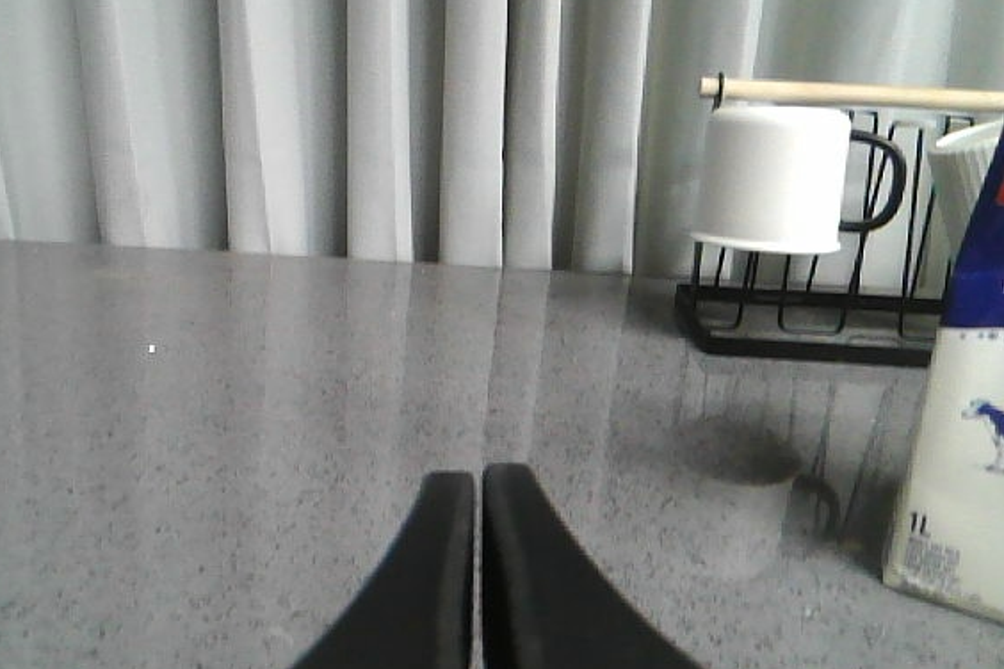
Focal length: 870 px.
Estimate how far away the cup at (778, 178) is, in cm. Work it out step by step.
Physical size: about 12.7 cm
Endpoints: (701, 172), (904, 189)
Size in pixels = sqrt((904 - 701)^2 + (189 - 172)^2) = 204 px
Depth = focal length * physical size / size in pixels = 870 * 12.7 / 204 = 54.2 cm
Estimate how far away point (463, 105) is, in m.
0.745
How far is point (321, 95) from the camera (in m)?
0.779
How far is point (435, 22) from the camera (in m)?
0.756
